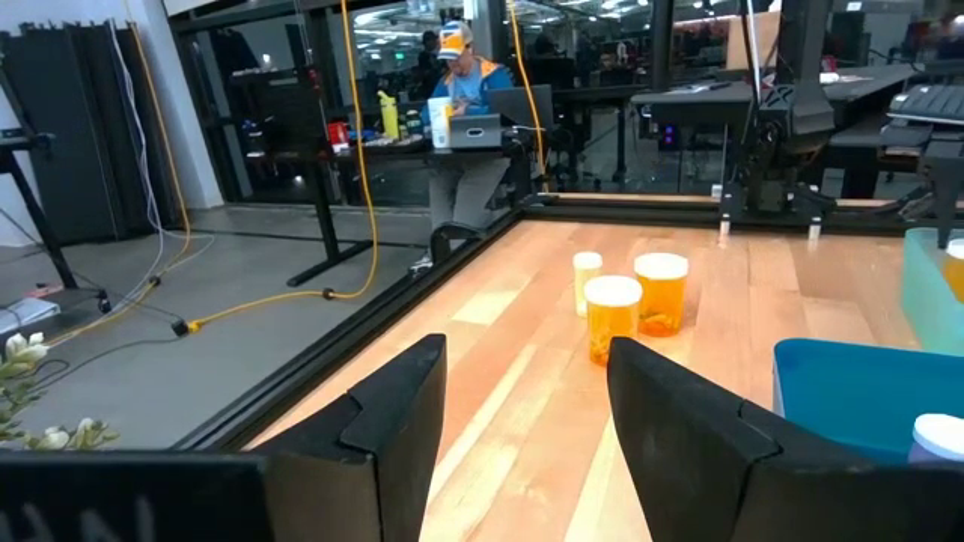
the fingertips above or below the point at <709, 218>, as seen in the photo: below
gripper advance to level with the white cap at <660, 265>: 31.0 cm
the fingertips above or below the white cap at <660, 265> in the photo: below
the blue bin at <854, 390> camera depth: 29.3 cm
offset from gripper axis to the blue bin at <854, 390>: 21.3 cm to the right and 11.0 cm down
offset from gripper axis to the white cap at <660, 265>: 14.2 cm to the right and 8.2 cm down
